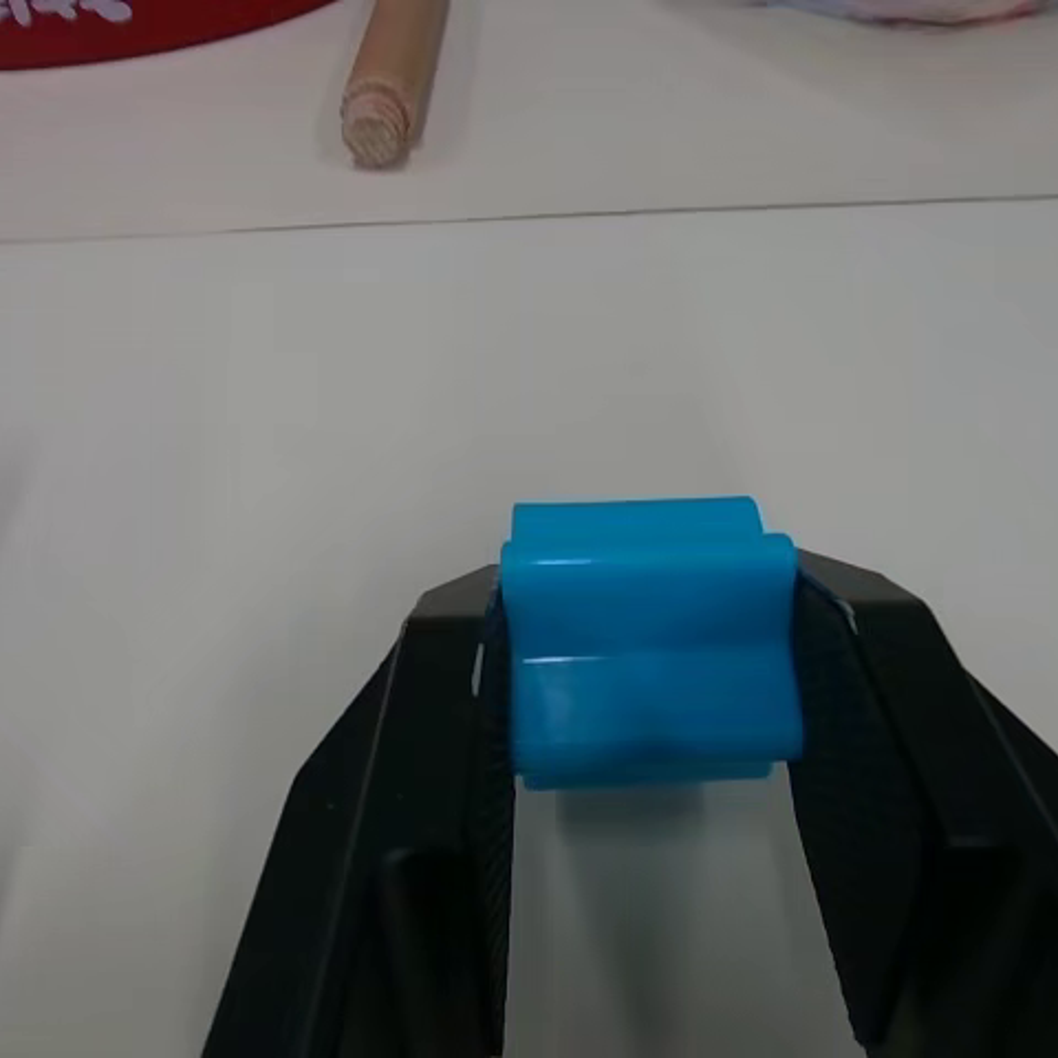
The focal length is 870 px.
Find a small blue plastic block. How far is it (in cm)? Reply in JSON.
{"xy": [649, 640], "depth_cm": 8.8}
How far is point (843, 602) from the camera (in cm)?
7.4
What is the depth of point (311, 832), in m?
0.061
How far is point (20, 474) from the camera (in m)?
0.141
